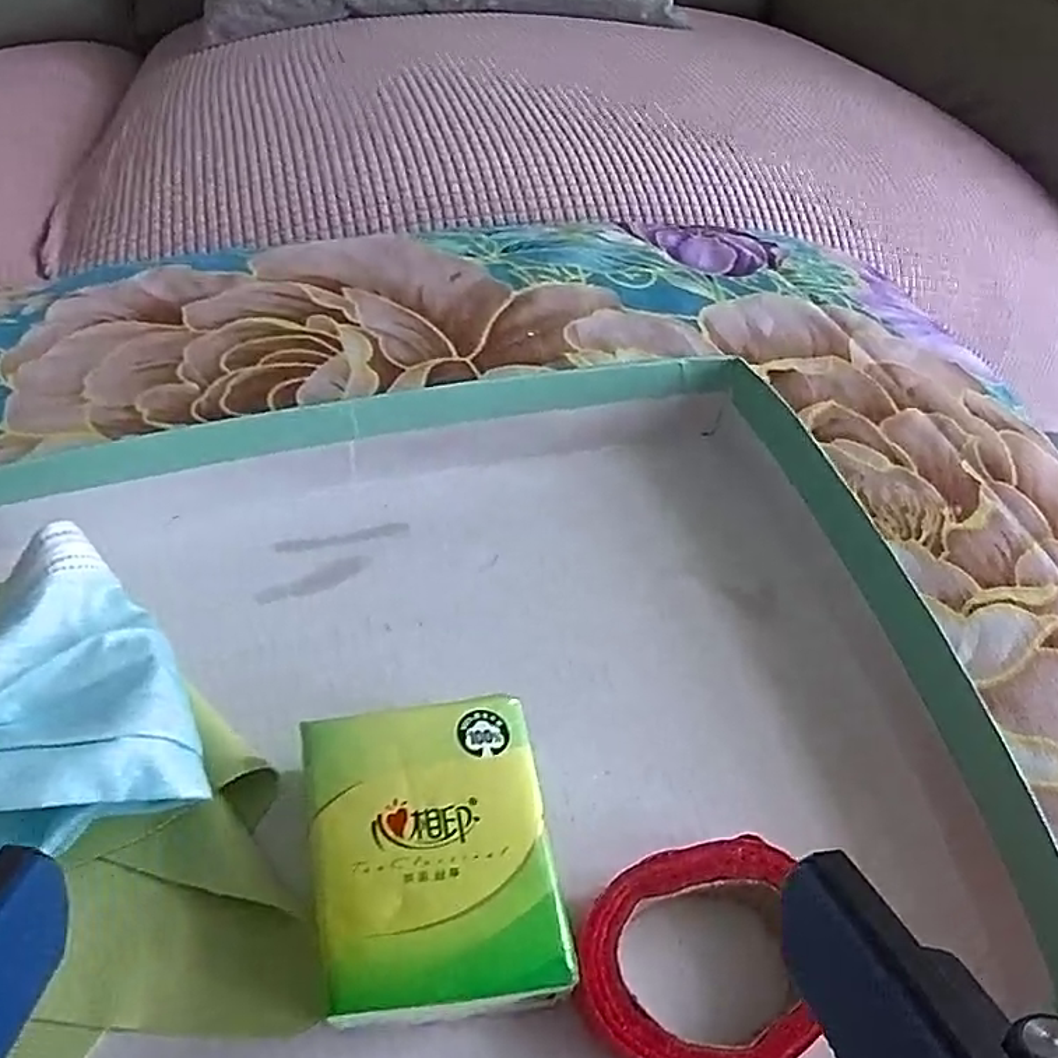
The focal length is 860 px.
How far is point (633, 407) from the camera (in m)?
0.25
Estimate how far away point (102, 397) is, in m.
0.28
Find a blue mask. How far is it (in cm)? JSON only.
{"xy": [46, 723], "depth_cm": 16.1}
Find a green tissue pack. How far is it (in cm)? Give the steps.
Position in the image: (435, 868)
Edges: (314, 879), (548, 844)
Span in the image = sqrt((548 - 314)^2 + (879 - 844)^2) = 237 px
Actual span: about 4.5 cm
Distance from the camera = focal length * actual span / span in the image = 860 * 4.5 / 237 = 16.3 cm
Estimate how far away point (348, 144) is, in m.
0.42
